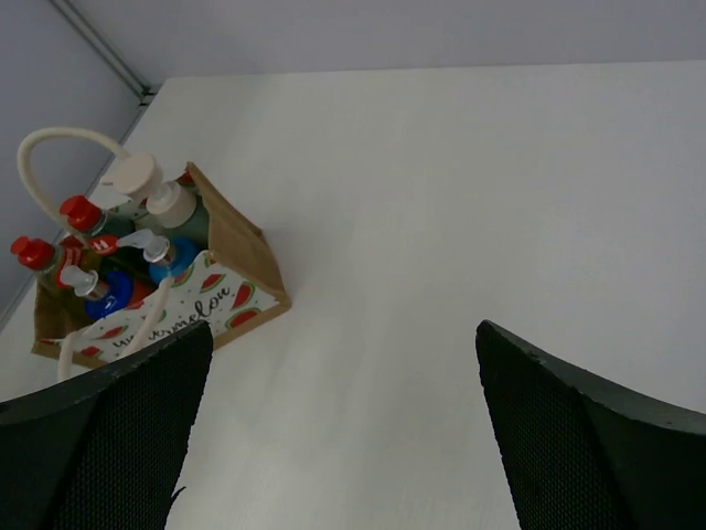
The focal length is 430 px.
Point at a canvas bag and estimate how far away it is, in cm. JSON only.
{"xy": [232, 287], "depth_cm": 46.8}
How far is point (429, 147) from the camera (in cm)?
57.8
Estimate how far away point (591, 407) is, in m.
0.08
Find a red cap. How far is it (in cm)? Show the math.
Location: (82, 212)
Opposite edges: (70, 225), (88, 201)
Size in the image = sqrt((88 - 70)^2 + (225 - 201)^2) = 30 px
Actual size ≈ 2.9 cm
Depth = focal length * actual size / size in the image = 430 * 2.9 / 30 = 41.6 cm
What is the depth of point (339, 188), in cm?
59.4
